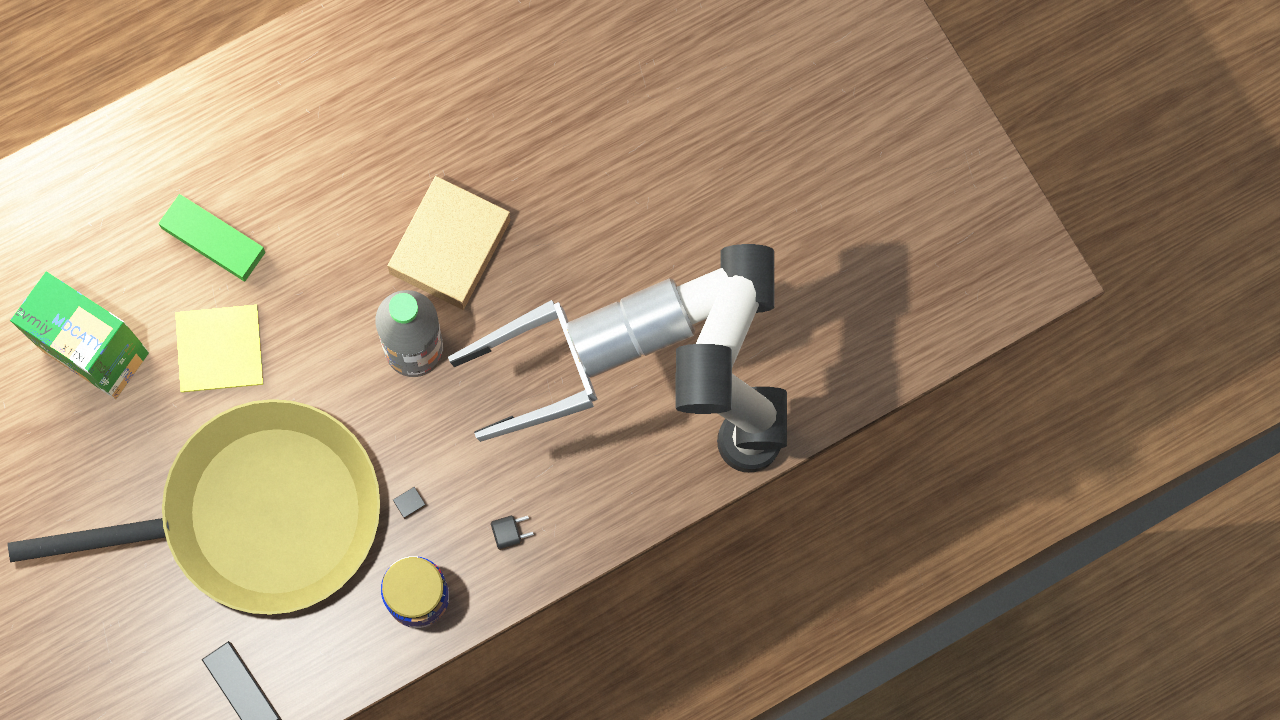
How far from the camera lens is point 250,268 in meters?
2.548

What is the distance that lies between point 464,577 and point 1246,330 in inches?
59.34

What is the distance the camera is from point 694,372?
2.164m

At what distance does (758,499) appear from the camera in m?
3.361

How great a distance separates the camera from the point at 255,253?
8.342ft

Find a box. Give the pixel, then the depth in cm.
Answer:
(80,335), 237.5 cm

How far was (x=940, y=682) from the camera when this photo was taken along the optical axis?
3318 mm

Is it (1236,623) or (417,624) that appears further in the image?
(1236,623)

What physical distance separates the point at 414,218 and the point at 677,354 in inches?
19.19

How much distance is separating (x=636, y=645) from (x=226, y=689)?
0.981 m

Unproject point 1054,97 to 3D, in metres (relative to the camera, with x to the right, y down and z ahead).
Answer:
(0.654, -0.414, 3.512)

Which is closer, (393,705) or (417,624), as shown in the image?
(417,624)

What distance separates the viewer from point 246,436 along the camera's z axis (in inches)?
99.21

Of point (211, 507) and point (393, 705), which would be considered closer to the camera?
point (211, 507)

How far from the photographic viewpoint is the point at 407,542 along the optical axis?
2508 mm

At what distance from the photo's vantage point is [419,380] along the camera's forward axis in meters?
2.546

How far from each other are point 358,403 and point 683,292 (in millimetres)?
470

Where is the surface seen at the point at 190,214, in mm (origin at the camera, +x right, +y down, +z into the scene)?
(-515, -167, 2548)
